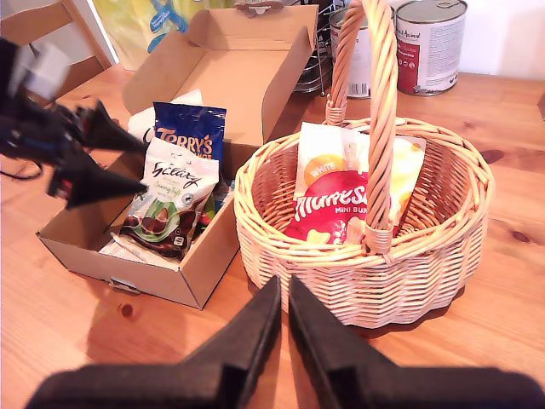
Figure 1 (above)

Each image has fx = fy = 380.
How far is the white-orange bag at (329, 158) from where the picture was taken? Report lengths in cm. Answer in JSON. {"answer_cm": 34.7}
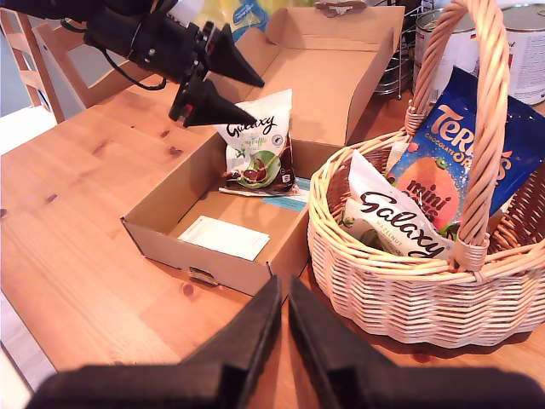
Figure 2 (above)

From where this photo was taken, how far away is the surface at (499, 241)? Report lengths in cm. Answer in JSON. {"answer_cm": 38.8}
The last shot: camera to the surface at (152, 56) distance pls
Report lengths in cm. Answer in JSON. {"answer_cm": 40.5}
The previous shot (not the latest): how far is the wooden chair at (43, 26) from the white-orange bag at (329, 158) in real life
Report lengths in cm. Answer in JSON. {"answer_cm": 83.1}
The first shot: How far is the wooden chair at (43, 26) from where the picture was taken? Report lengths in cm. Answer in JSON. {"answer_cm": 84.8}
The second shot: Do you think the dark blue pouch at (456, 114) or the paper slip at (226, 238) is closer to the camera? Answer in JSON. {"answer": "dark blue pouch"}
